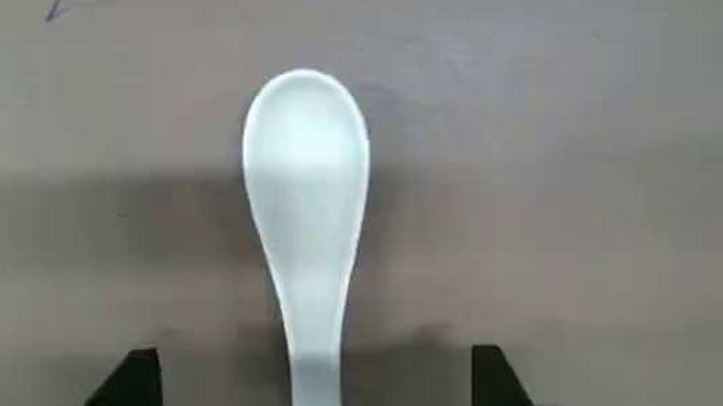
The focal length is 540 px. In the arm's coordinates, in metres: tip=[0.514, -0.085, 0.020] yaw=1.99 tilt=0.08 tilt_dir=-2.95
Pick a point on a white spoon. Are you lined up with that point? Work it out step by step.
White spoon: pixel (307, 178)
Going straight down, the gripper lands at: (321, 346)
Error right in the picture ~ -0.004 m
Error up in the picture ~ 0.051 m
Picture right, in the arm's axes = (cos(yaw), sin(yaw)) = (cos(1.99), sin(1.99)) = (-0.407, 0.913)
Picture up, in the arm's axes = (-sin(yaw), cos(yaw)) = (-0.913, -0.407)
Move = error right * picture right + error up * picture up = -0.004 * (-0.407, 0.913) + 0.051 * (-0.913, -0.407) = (-0.045, -0.024) m
Goal = tip + move = (0.514, -0.085) + (-0.045, -0.024) = (0.469, -0.109) m
Length of the move = sqrt((-0.045)**2 + (-0.024)**2) = 0.051 m
Lined up (within 0.02 m)? 0.051 >= 0.02, so no
